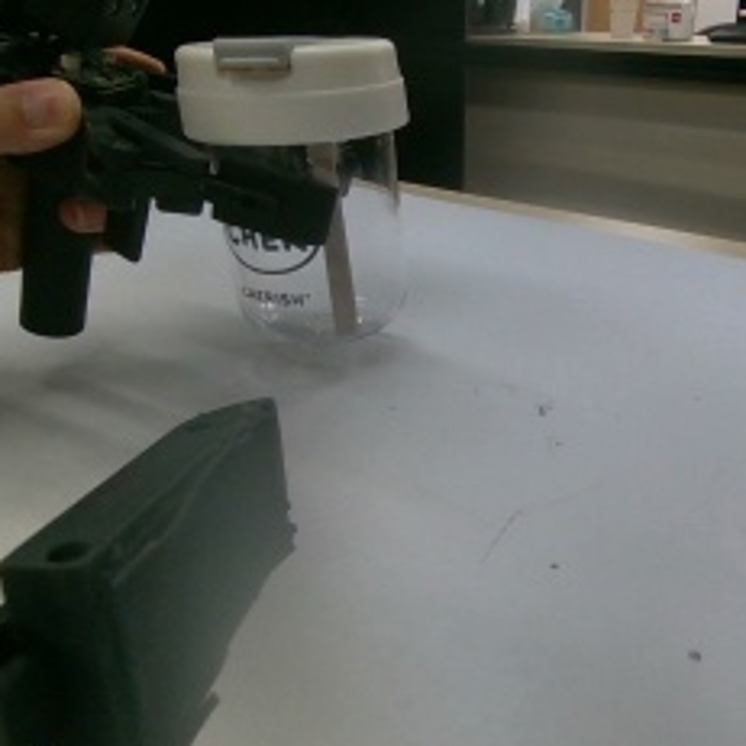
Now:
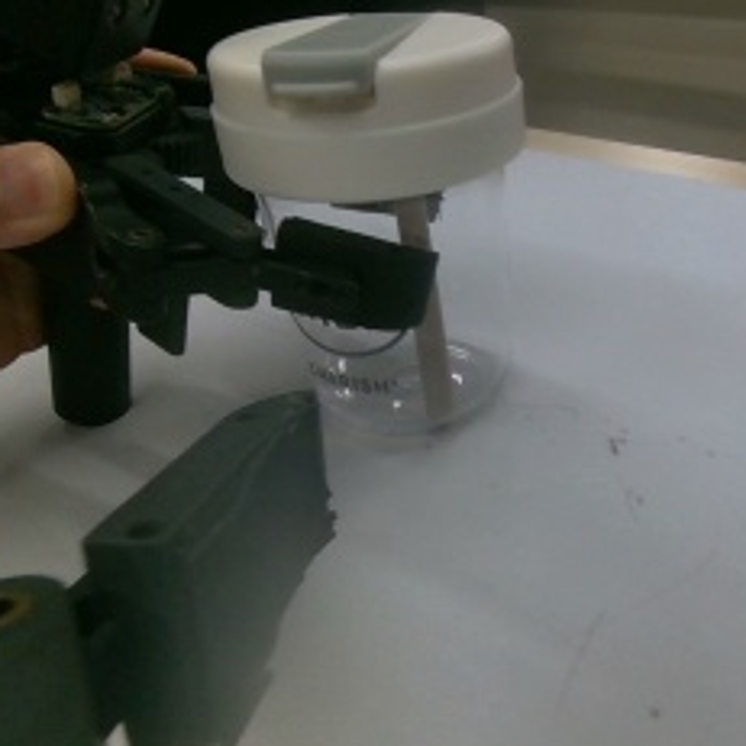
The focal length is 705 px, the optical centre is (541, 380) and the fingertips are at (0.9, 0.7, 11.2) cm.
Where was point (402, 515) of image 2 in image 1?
[327, 422]
